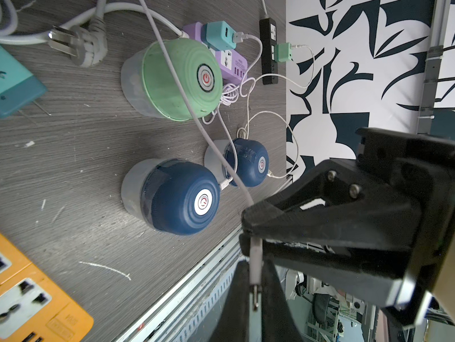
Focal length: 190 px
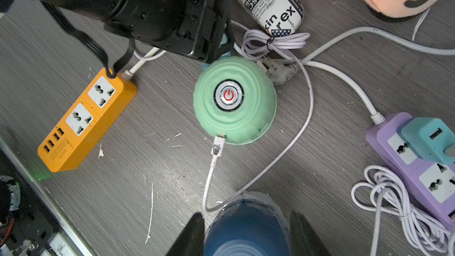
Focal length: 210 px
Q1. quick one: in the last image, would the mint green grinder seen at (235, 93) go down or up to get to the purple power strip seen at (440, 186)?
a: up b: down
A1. b

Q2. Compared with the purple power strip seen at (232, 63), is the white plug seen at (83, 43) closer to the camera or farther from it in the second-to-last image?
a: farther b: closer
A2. b

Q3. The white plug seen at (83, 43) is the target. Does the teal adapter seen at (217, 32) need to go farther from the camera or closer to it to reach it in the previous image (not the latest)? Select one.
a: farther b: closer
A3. b

